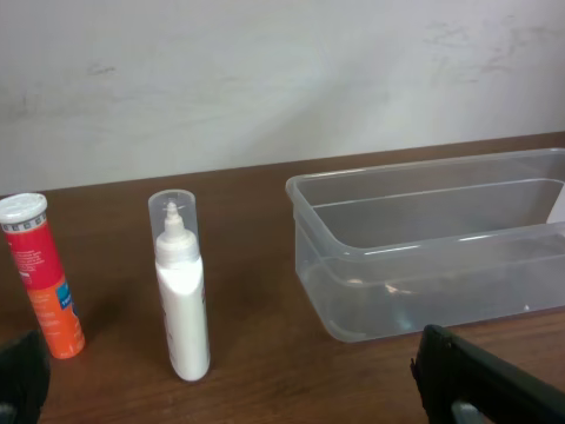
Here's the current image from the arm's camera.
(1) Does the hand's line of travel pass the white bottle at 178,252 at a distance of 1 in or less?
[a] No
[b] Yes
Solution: [a] No
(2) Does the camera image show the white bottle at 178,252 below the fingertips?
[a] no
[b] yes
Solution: [a] no
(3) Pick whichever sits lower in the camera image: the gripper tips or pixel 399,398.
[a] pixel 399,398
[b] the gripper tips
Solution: [a] pixel 399,398
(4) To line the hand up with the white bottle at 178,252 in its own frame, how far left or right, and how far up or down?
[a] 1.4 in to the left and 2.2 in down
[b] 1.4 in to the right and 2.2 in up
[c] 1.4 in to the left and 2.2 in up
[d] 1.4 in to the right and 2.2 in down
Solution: [a] 1.4 in to the left and 2.2 in down
